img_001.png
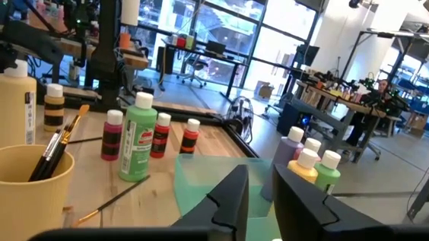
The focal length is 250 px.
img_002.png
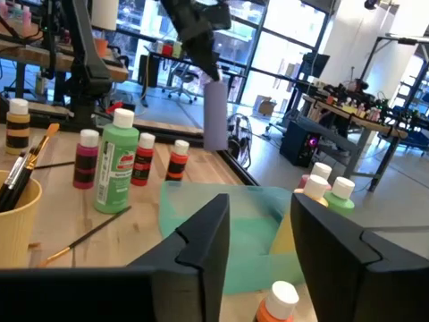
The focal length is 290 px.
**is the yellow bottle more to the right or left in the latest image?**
right

